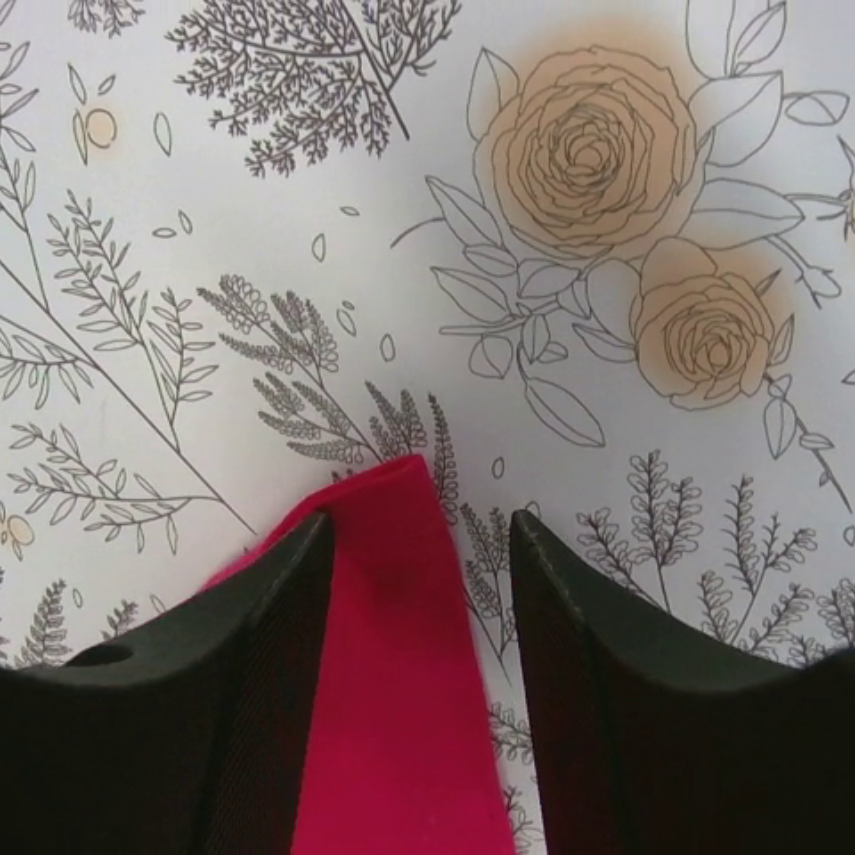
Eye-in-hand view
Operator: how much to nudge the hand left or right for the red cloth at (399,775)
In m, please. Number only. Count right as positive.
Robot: -0.005
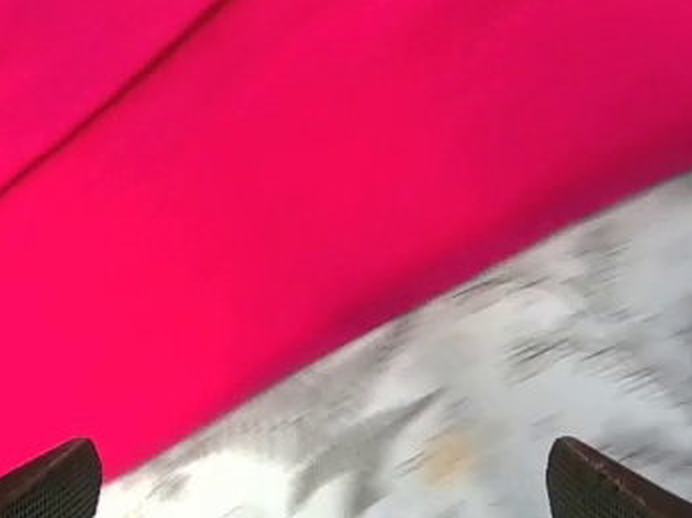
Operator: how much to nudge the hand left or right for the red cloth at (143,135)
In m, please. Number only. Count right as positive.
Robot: -0.060
